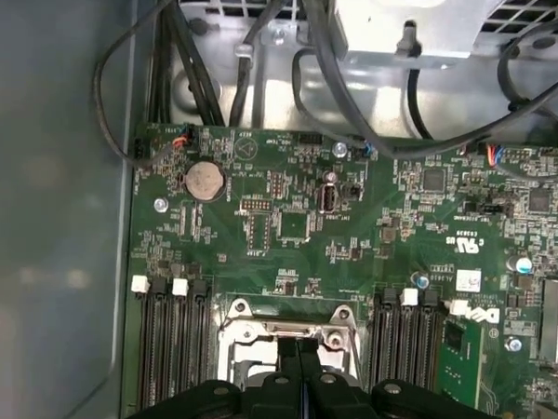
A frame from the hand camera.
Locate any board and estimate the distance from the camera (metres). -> (288, 218), 0.199 meters
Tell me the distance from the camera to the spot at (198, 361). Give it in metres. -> Roughly 0.197 meters.
